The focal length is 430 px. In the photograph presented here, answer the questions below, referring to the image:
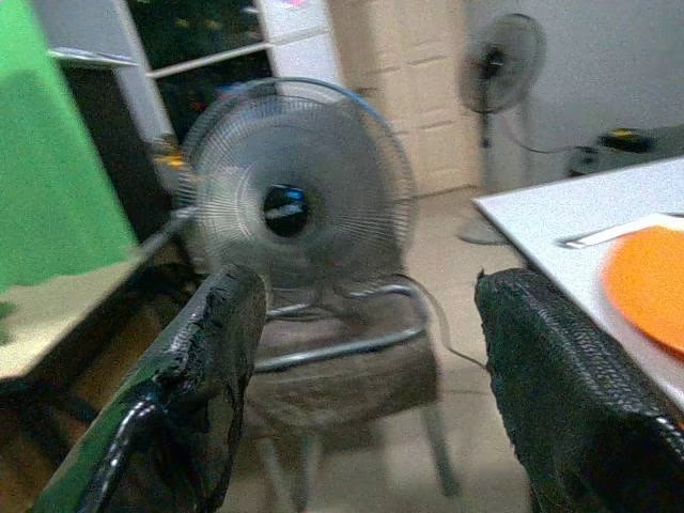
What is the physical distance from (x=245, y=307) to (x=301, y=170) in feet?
2.355

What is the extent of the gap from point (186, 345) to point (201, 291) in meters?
0.017

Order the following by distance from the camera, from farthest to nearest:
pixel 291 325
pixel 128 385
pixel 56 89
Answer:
pixel 291 325
pixel 56 89
pixel 128 385

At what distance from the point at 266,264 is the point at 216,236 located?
0.112m

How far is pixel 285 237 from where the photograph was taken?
79.1 cm

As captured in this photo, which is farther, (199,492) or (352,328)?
(352,328)

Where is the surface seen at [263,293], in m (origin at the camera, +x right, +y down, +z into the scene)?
(-0.018, 0.010, 0.100)

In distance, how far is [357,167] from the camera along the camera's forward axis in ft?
2.610

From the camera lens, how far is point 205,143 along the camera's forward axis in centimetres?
81.9

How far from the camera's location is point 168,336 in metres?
0.068

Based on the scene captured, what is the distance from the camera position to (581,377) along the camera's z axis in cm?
6.1

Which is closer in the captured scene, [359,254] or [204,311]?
[204,311]

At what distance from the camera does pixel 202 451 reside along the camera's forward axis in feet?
0.213

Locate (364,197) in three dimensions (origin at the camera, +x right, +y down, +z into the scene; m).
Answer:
(0.042, -0.102, 0.810)

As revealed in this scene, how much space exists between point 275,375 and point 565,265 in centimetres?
57.5

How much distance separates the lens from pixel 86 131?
0.731 metres

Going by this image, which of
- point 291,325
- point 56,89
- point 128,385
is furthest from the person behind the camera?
point 291,325

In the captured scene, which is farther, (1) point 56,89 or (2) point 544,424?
(1) point 56,89

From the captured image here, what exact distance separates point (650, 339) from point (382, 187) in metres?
0.544

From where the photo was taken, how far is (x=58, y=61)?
0.713 meters

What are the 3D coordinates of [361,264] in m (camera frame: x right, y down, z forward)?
(0.040, 0.027, 0.894)

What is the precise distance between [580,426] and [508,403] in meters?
0.026

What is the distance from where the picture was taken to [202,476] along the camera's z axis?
6.5cm
